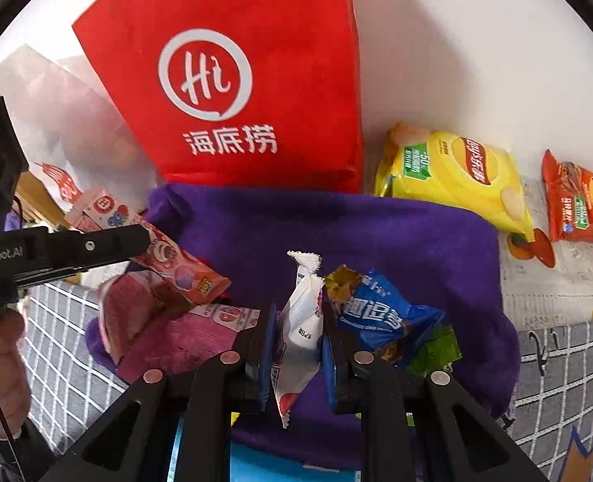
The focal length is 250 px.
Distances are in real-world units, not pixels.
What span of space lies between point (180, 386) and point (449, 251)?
0.214 m

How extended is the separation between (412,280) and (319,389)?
0.380ft

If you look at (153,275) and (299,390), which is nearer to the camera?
(299,390)

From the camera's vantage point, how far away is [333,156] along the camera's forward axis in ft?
0.634

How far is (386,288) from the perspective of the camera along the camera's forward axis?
12.9 cm

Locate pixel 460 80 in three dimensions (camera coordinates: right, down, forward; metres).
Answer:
(0.174, -0.172, 0.186)

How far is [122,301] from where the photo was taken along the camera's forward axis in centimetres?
15.5

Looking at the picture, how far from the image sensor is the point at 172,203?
0.853 feet

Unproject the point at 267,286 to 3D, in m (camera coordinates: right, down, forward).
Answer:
(-0.025, 0.039, 0.218)

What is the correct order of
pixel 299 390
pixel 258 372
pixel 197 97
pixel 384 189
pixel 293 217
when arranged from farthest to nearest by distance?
pixel 293 217 → pixel 384 189 → pixel 197 97 → pixel 299 390 → pixel 258 372

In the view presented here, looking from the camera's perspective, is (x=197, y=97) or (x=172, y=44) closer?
(x=172, y=44)

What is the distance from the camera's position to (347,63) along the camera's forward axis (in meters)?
0.125

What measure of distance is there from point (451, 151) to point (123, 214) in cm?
28.8

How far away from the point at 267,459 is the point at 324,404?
62 mm

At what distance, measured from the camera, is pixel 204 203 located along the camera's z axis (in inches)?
10.42

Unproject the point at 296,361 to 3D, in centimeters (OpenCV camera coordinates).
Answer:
(0.0, 5.0, 9.6)

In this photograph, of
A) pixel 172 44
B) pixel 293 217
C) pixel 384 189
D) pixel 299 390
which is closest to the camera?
pixel 299 390

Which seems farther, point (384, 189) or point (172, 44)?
point (384, 189)

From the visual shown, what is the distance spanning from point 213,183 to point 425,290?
233 mm

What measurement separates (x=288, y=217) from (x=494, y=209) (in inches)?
8.17

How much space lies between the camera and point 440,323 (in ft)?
0.427

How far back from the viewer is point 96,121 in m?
0.205

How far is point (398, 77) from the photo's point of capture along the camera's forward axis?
21.0cm
